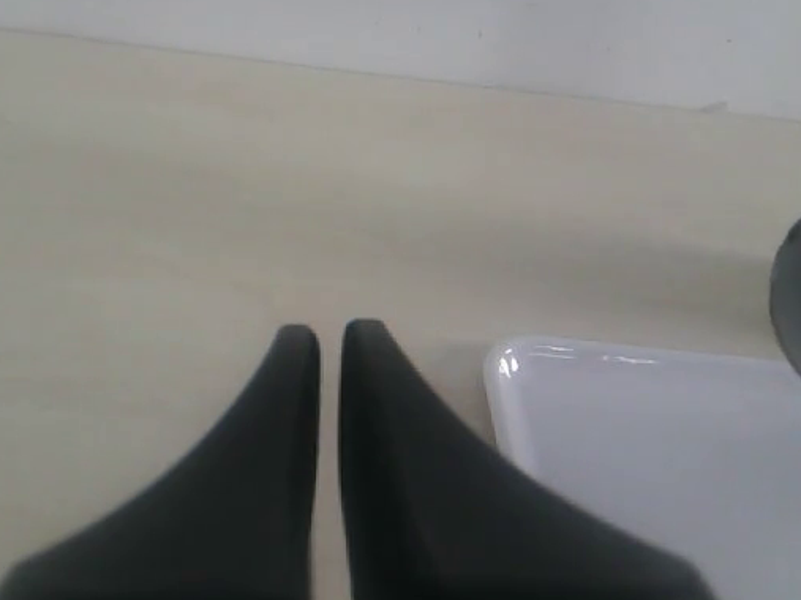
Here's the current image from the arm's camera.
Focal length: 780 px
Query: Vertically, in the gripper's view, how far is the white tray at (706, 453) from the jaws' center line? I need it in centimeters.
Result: 15.9 cm down.
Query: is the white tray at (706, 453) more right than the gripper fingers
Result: Yes.
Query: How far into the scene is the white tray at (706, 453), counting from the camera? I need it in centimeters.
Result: 35.7 cm or so.
